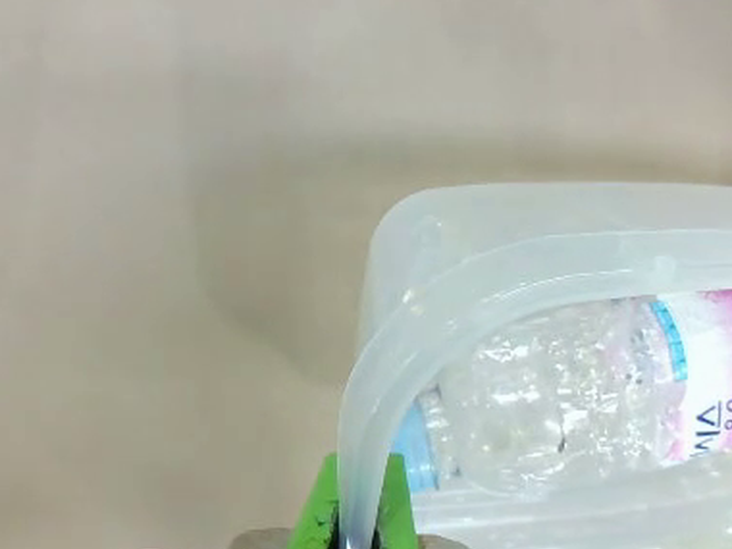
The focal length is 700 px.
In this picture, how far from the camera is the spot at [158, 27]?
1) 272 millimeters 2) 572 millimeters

1) 272 millimeters

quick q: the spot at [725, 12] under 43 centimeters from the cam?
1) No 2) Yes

2) Yes

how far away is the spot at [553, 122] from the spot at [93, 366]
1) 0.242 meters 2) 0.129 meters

1) 0.242 meters

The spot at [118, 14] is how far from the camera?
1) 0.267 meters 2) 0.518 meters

1) 0.267 meters

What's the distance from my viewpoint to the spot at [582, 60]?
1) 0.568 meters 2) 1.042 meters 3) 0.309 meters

3) 0.309 meters

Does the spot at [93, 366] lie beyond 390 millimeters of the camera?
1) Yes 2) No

2) No

